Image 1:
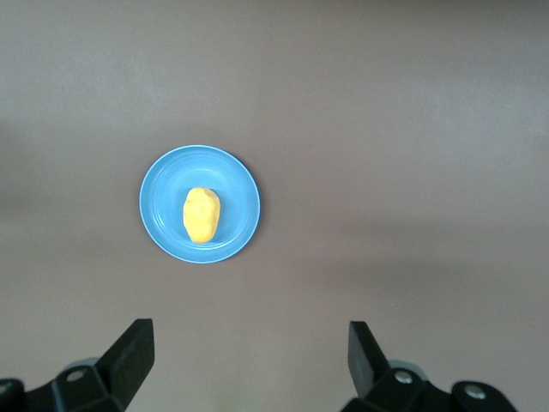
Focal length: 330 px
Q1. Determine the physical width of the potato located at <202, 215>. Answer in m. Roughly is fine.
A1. 0.06 m

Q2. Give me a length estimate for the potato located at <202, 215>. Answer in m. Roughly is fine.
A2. 0.09 m

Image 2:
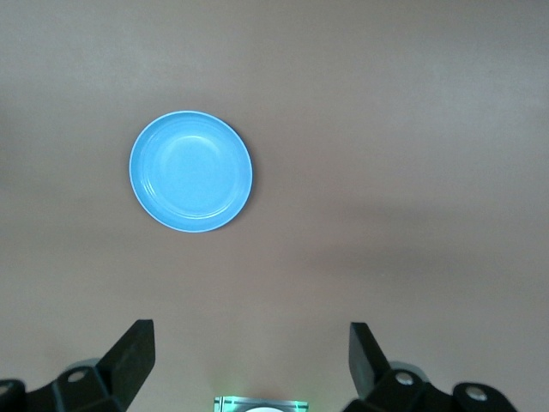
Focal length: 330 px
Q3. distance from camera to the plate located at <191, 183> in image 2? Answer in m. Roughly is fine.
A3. 0.56 m

